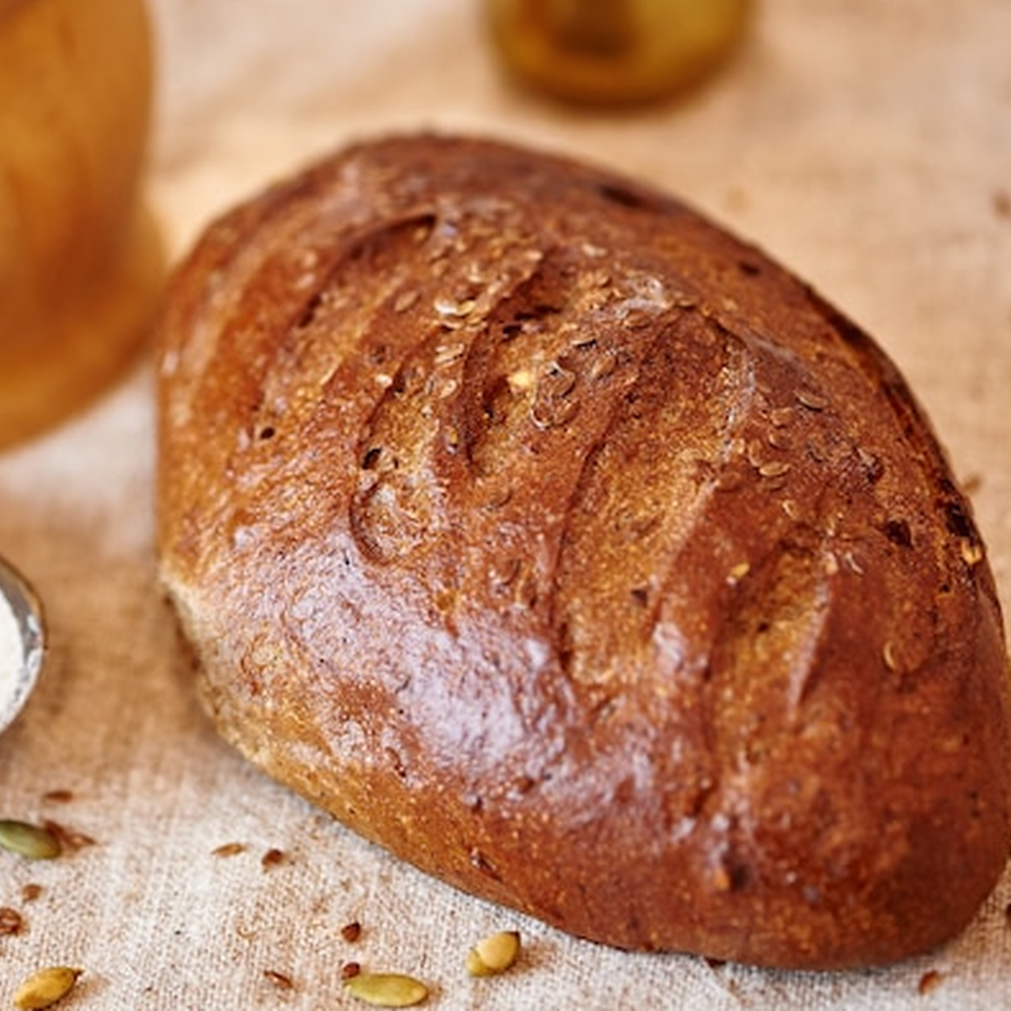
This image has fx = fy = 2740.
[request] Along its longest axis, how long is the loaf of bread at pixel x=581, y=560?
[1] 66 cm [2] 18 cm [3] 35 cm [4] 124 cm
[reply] [2] 18 cm
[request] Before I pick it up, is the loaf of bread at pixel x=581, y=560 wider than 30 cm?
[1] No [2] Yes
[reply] [1] No
